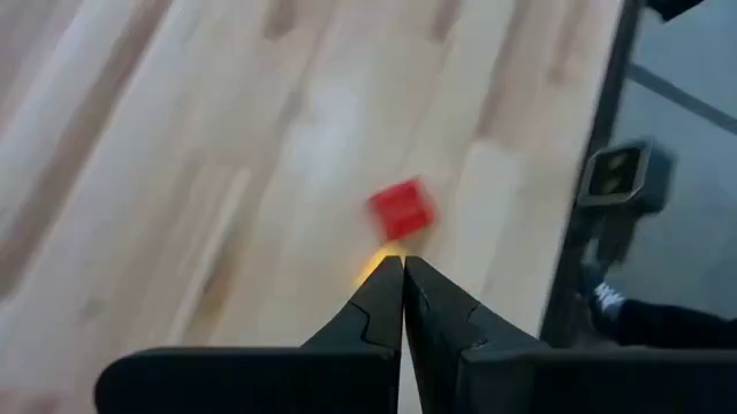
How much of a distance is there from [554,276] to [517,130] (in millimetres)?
116

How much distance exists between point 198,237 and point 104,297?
0.059 metres

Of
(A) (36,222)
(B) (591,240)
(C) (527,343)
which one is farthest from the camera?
(B) (591,240)

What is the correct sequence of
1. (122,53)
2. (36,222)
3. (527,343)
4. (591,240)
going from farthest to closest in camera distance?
(591,240) → (122,53) → (36,222) → (527,343)

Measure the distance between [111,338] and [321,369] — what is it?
0.232 metres

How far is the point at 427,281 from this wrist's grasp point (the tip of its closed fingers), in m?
0.023

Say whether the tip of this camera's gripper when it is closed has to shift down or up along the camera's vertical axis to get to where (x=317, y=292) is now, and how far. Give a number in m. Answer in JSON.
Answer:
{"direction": "down", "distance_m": 0.034}

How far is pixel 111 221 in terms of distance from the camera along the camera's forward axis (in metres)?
0.214

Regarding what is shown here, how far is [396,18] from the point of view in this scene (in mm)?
275

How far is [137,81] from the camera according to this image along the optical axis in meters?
0.226

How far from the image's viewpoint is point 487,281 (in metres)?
0.270

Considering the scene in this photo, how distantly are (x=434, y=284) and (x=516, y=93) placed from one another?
0.256 m

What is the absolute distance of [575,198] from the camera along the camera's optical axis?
297 mm

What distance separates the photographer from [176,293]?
0.718 feet

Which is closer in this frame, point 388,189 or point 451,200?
point 388,189

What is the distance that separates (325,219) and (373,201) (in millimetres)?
34

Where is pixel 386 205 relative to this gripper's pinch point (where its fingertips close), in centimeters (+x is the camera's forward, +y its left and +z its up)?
(12.6, 0.1, 2.2)

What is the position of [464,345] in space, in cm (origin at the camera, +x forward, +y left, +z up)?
(6.0, -1.5, -2.2)

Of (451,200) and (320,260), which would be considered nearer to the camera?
(320,260)

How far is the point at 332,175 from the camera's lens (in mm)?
250

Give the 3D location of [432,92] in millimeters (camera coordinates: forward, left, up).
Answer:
(275, -45, 87)

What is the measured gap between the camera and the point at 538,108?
0.297 m

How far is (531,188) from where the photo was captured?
0.287m

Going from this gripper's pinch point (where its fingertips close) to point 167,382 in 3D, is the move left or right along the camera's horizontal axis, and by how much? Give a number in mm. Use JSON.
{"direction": "left", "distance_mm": 29}

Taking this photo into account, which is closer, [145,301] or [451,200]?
[145,301]

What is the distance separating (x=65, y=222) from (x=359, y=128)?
7.24 inches

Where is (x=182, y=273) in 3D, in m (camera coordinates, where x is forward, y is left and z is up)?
(0.221, 0.112, -0.037)
